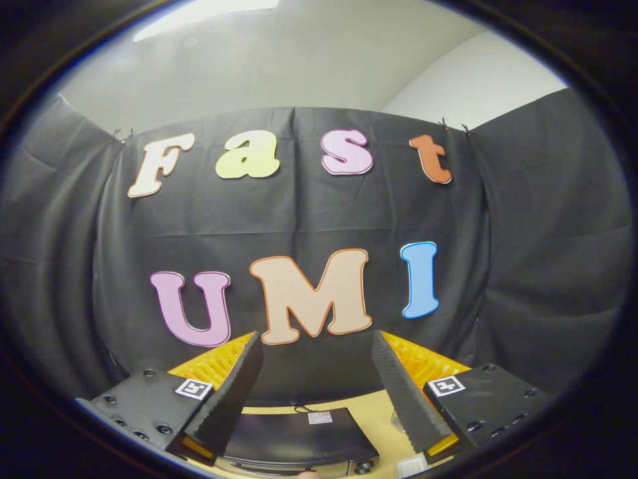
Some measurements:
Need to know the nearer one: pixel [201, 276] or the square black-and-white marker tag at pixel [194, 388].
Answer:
The square black-and-white marker tag at pixel [194, 388].
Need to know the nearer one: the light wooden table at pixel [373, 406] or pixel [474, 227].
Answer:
The light wooden table at pixel [373, 406].
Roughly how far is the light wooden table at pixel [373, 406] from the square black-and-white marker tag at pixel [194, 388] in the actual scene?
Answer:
~81.7 cm.
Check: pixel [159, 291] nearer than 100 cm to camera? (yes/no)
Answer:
Yes.
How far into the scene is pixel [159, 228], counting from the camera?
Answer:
~60.4 cm.
